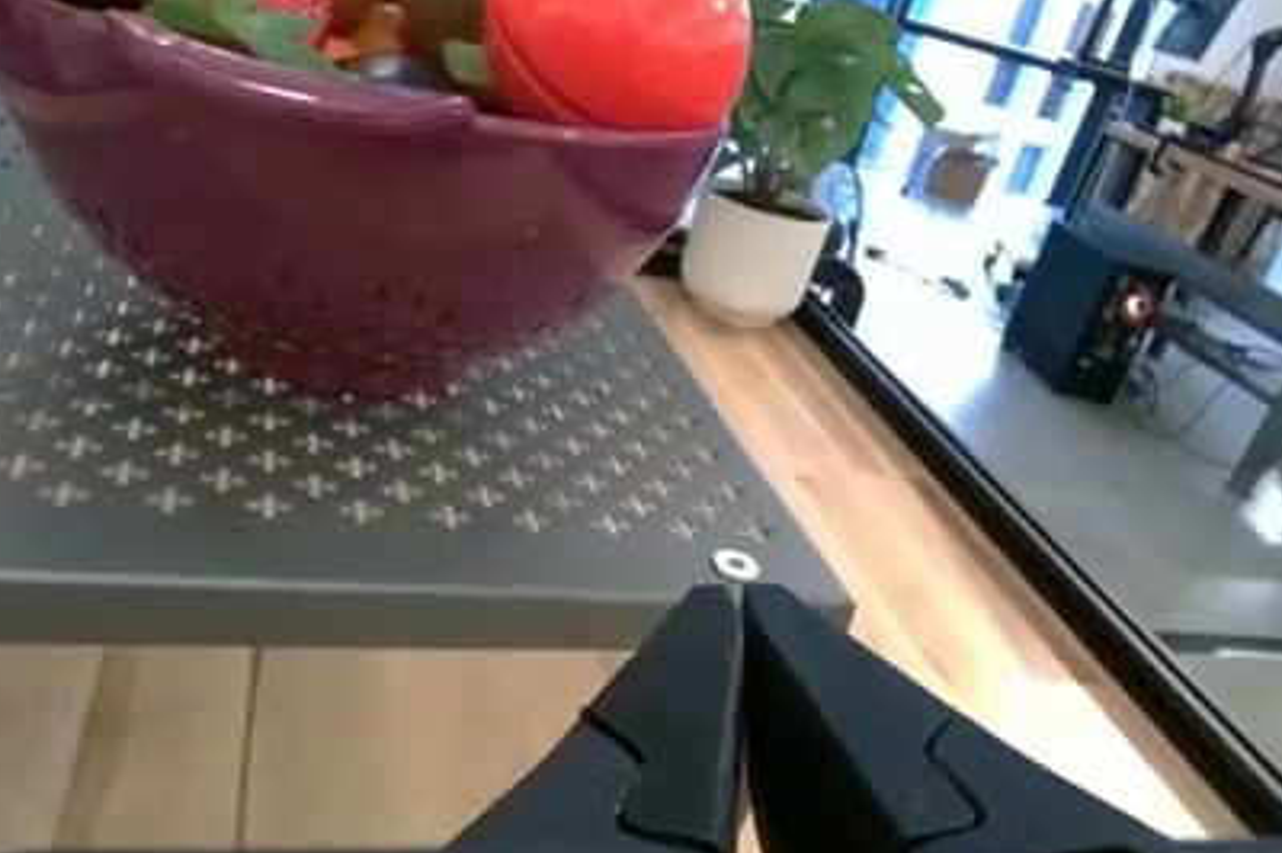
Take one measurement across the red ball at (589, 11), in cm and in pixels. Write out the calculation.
Physical size ≈ 4.9 cm
Edges: (488, 11), (748, 11)
Size in the image = 748 - 488 = 260 px
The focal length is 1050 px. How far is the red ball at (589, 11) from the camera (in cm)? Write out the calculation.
Distance from the camera = focal length × physical size / size in the image = 1050 × 4.9 / 260 = 19.8 cm
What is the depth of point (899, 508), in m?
0.559
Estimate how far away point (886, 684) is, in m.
0.080
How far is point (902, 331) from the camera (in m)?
3.963
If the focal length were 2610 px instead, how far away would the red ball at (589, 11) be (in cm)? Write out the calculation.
Distance from the camera = focal length × physical size / size in the image = 2610 × 4.9 / 260 = 49.2 cm
